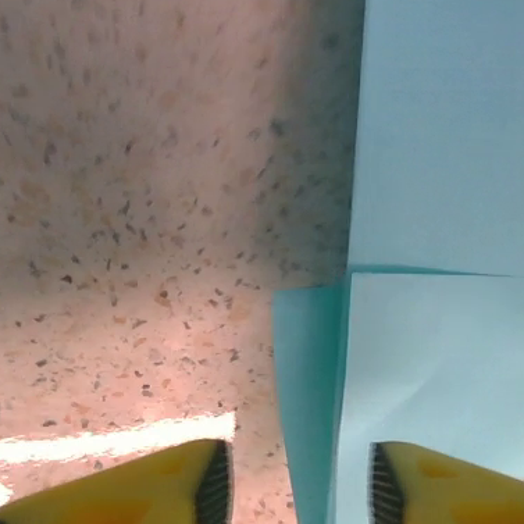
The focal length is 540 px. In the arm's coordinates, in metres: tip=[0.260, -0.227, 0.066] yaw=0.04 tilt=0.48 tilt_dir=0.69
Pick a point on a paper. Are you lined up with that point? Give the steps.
Paper: at (474, 369)
Going straight down, the gripper lands at: (220, 357)
Gap right in the picture ~ 0.055 m
Gap up in the picture ~ 0.002 m
Picture right, in the arm's axes = (cos(yaw), sin(yaw)) = (cos(0.04), sin(0.04)) = (0.999, 0.040)
Picture up, in the arm's axes = (-sin(yaw), cos(yaw)) = (-0.040, 0.999)
Move = gap right * picture right + gap up * picture up = 0.055 * (0.999, 0.040) + 0.002 * (-0.040, 0.999) = (0.055, 0.004) m
Target = tip + move = (0.260, -0.227) + (0.055, 0.004) = (0.315, -0.223) m
Length of the move = sqrt(0.055**2 + 0.004**2) = 0.055 m
Lined up (within 0.02 m)? 0.055 >= 0.02, so no
